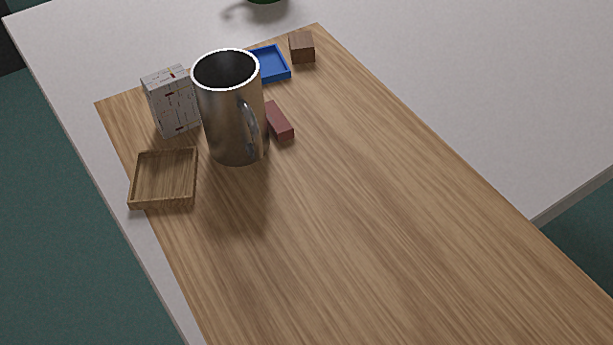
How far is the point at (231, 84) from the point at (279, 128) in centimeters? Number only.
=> 7
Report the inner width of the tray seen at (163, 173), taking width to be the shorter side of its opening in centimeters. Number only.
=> 6
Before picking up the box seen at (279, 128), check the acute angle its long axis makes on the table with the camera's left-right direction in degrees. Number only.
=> 64
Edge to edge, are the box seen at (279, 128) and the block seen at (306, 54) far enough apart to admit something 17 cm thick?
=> no
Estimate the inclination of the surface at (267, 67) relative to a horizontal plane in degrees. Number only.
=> 0
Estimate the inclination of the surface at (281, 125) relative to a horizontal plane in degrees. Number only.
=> 0
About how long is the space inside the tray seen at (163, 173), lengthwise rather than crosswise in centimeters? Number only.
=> 7
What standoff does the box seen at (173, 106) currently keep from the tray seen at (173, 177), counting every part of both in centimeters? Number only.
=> 3
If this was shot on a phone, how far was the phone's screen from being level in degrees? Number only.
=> 43
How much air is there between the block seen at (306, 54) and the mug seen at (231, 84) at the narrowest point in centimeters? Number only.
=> 12
